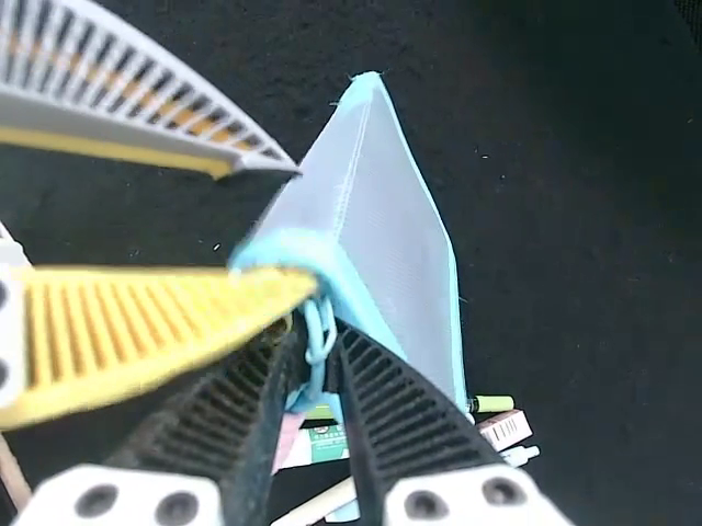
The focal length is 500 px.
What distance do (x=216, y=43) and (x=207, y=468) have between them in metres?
0.291

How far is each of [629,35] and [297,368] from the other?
0.389 meters

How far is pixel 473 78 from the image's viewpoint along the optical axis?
34.6cm

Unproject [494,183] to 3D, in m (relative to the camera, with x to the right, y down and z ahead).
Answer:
(0.102, -0.050, 0.343)

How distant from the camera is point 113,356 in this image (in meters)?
0.082

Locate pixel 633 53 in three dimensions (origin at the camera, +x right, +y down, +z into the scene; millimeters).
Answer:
(216, -153, 374)

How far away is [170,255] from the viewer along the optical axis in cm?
29.5

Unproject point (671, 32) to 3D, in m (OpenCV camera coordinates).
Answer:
(0.252, -0.173, 0.382)

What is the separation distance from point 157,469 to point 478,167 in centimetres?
30.3

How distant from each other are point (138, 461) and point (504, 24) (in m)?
0.368

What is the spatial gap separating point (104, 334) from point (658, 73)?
432 millimetres

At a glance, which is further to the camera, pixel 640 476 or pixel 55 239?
pixel 640 476

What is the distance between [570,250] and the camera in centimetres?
35.1

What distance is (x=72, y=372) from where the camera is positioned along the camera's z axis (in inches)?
3.01

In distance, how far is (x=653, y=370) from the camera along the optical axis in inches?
14.03

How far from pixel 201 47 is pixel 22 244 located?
15.6cm

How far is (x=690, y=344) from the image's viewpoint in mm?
364

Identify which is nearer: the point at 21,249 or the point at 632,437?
the point at 21,249

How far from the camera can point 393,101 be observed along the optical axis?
33.2 cm

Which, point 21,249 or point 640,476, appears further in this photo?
point 640,476

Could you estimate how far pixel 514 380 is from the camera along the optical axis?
1.102ft
